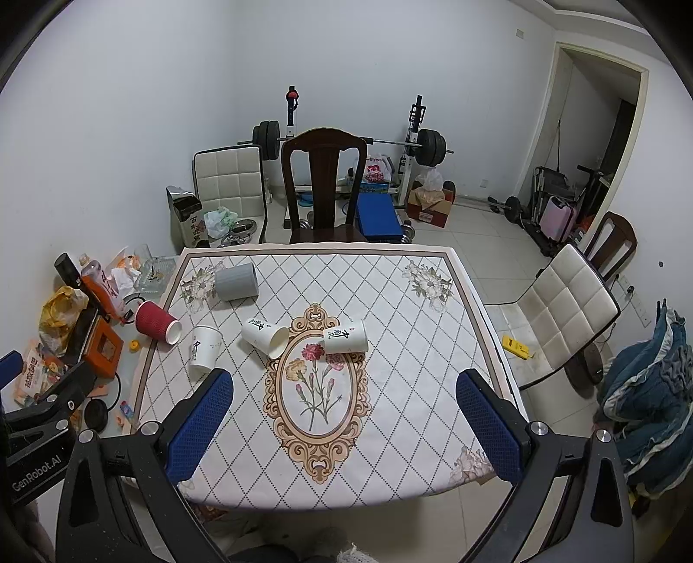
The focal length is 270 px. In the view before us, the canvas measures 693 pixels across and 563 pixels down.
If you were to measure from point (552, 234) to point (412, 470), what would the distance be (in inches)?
108.17

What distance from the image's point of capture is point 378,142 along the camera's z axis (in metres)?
2.076

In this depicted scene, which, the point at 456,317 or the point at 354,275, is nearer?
the point at 456,317

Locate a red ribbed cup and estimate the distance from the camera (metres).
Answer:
[156,323], 0.500 metres

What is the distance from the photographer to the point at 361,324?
54.1cm

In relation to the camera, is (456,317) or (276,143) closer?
(456,317)

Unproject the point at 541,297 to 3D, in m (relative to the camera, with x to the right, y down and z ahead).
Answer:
(0.867, 0.016, 0.942)

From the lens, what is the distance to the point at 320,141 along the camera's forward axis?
111.3 centimetres

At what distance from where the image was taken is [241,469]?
38.5 cm

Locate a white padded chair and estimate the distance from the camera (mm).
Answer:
(568,312), 805 mm

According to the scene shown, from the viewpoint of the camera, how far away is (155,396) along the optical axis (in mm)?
448

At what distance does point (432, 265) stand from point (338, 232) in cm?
74.9

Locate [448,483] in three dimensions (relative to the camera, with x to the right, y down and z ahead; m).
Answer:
(0.199, 0.359, 0.385)

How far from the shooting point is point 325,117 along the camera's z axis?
186.5 cm

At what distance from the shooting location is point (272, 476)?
384mm

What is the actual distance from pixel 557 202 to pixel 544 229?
340mm

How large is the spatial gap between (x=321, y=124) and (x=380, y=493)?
2.358 metres

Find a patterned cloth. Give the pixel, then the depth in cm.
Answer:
(390,433), 45.6 cm

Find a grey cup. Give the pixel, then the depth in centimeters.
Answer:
[236, 282], 59.5 centimeters

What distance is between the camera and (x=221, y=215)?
1.236 m

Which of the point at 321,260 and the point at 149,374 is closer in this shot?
the point at 149,374
